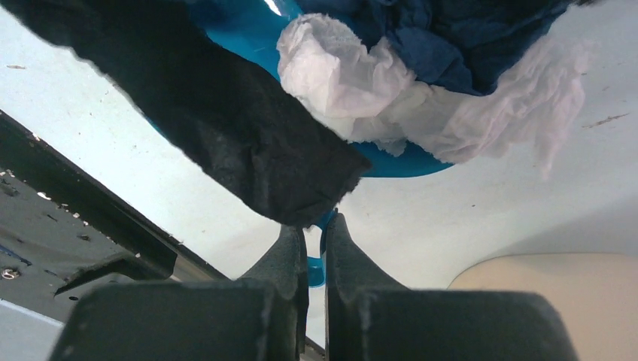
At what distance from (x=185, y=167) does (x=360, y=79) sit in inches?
5.23

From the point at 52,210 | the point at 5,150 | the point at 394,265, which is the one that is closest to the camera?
the point at 5,150

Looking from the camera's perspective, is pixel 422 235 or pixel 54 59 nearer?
pixel 54 59

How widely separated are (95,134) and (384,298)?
179 millimetres

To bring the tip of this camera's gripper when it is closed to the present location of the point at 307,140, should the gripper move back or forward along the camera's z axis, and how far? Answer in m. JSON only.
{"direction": "back", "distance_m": 0.063}

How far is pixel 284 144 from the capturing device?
0.084 meters

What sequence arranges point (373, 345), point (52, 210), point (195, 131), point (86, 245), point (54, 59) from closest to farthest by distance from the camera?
point (373, 345)
point (195, 131)
point (54, 59)
point (52, 210)
point (86, 245)

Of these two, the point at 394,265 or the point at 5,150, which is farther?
the point at 394,265

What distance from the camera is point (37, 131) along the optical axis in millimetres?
159

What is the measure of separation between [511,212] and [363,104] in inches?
7.63

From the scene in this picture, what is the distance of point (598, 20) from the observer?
5.58 inches

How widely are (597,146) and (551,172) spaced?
2.8cm

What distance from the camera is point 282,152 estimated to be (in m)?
0.084

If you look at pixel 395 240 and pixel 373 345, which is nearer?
pixel 373 345

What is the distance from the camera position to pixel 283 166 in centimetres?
8.4

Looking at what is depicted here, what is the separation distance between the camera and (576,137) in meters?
0.185

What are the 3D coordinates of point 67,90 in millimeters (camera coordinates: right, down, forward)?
(-116, -41, 146)

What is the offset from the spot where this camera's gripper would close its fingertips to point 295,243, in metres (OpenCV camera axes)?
(-0.007, 0.003, -0.045)

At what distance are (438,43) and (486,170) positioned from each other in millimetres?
147

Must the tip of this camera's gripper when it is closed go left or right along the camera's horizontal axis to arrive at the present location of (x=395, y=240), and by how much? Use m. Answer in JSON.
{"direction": "right", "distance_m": 0.055}

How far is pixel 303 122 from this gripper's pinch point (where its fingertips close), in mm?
71

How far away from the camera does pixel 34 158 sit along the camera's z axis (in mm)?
177

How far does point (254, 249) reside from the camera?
23.3 centimetres

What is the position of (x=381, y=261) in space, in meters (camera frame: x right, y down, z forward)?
(0.047, 0.063, 0.254)

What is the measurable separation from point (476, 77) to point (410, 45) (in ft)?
0.059

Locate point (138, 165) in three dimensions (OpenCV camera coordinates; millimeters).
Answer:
(-101, -8, 177)

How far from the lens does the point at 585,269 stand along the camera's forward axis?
0.830 ft
